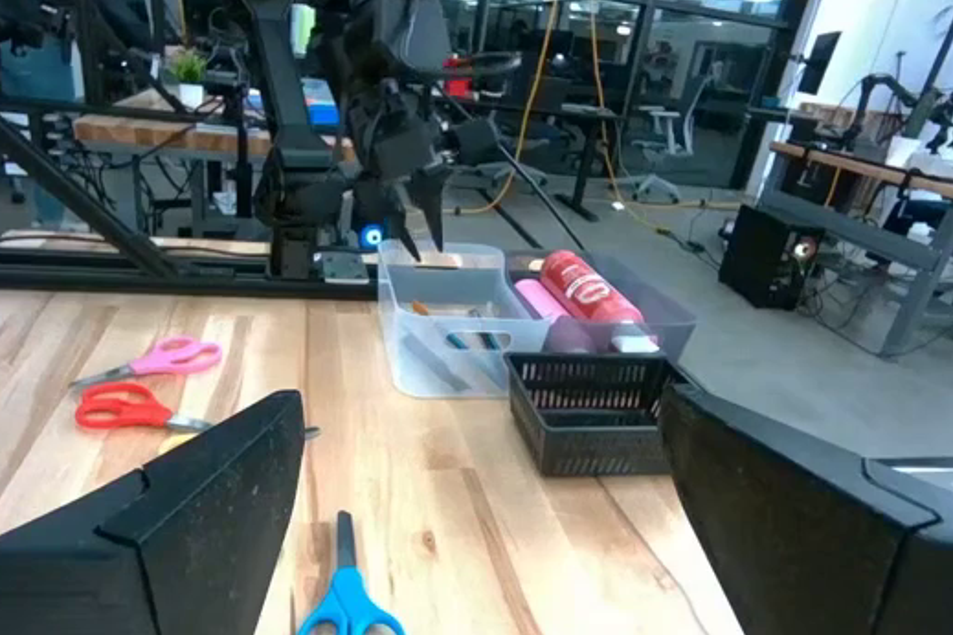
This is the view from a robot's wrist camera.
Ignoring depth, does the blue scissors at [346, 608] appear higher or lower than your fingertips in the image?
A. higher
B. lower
B.
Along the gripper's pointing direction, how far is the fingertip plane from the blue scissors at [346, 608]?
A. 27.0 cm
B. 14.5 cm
B.
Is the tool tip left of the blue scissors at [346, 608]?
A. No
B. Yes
A.
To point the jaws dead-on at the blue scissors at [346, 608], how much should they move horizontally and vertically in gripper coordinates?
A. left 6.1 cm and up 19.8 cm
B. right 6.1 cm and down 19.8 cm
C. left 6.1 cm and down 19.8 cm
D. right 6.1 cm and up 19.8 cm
C.
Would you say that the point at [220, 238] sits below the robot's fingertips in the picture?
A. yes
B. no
B.
